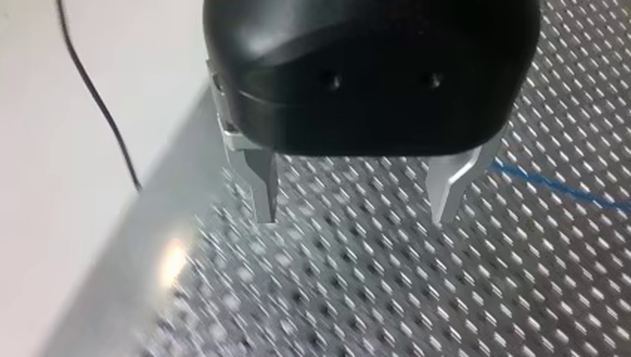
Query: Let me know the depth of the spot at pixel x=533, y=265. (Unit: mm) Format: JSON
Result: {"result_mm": 329}
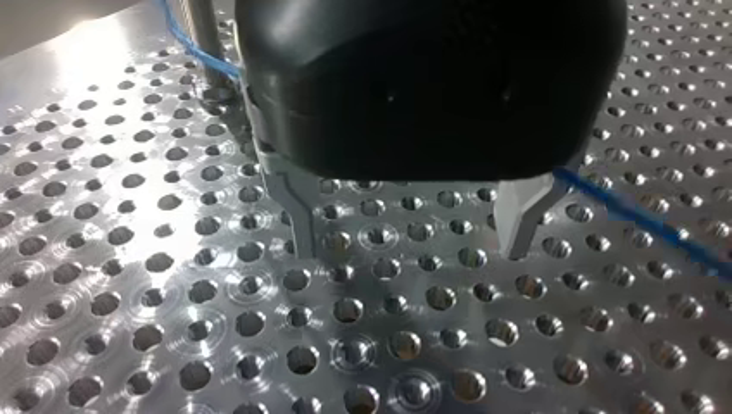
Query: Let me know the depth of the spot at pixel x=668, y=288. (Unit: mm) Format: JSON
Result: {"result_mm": 161}
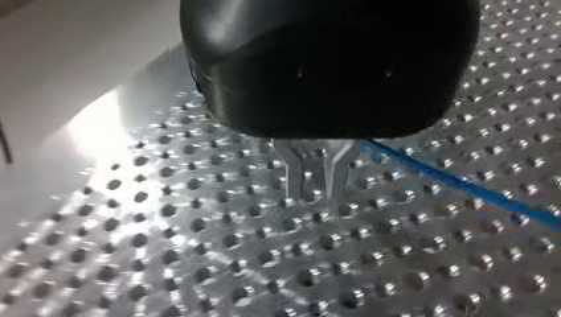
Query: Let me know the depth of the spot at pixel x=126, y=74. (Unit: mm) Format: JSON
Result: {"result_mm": 300}
